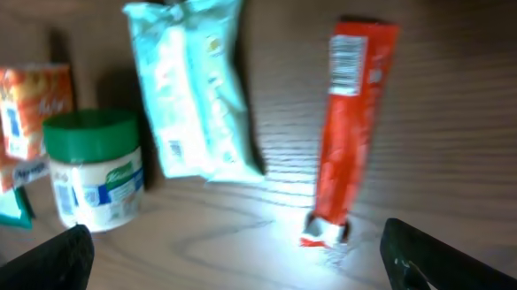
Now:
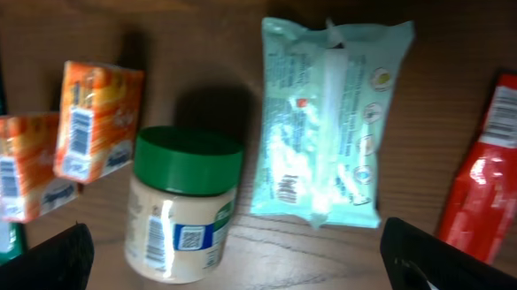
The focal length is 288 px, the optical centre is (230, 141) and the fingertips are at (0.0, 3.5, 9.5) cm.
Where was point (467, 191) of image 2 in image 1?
[328, 142]
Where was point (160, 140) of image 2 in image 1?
[63, 122]
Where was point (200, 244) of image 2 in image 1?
[97, 201]
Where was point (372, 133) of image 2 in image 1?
[219, 96]
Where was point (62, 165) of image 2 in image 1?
[9, 148]
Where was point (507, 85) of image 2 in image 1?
[343, 33]
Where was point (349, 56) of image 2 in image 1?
[186, 28]
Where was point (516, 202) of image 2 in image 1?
[365, 148]
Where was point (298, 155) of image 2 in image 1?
[174, 122]
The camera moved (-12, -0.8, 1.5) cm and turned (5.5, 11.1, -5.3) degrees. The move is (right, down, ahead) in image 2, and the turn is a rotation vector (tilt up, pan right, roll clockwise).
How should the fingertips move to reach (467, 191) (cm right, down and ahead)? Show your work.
In image 1: (328, 142)
Lens distortion: small
Without the rotation = (328, 142) rotated by (-5.5, -11.1, 5.3) degrees = (268, 175)
Shift in x = 268 − 467 = -199 px
Pixels from centre = 268 − 230 = 38 px
Depth = (focal length × move right − pixels from centre × move ahead) ÷ shift = (288 × (-12) − 38 × 1.5) ÷ (-199) = (-3456 − 57) ÷ (-199) = -3513 ÷ (-199) = 17.7 cm
Right of the camera = (x − centre x) × depth ÷ focal length = (467 − 230) × 17.7 ÷ 288 = 14.6 cm
Down from the camera = (y − centre y) × depth ÷ focal length = (191 − 141) × 17.7 ÷ 288 = 3.1 cm
From the fingertips = (right, down, depth) − fingertips = (14.6, 3.1, 17.7) − (0.0, 3.5, 9.5) = (14.6, -0.4, 8.2) cm
Between the fingers? no
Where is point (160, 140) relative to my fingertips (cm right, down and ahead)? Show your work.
In image 1: (63, 122)
Lens distortion: small
Without the rotation = (63, 122) rotated by (-5.5, -11.1, 5.3) degrees = (-19, 129)
Shift in x = -19 − 160 = -179 px
Pixels from centre = -19 − 230 = -249 px
Depth = (focal length × move right − pixels from centre × move ahead) ÷ shift = (288 × (-12) − (-249) × 1.5) ÷ (-179) = (-3456 − (-373.5)) ÷ (-179) = -3082.5 ÷ (-179) = 17.2 cm
Right of the camera = (x − centre x) × depth ÷ focal length = (160 − 230) × 17.2 ÷ 288 = -4.2 cm
Down from the camera = (y − centre y) × depth ÷ focal length = (140 − 141) × 17.2 ÷ 288 = -0.1 cm
From the fingertips = (right, down, depth) − fingertips = (-4.2, -0.1, 17.2) − (0.0, 3.5, 9.5) = (-4.2, -3.6, 7.7) cm
Between the fingers? no
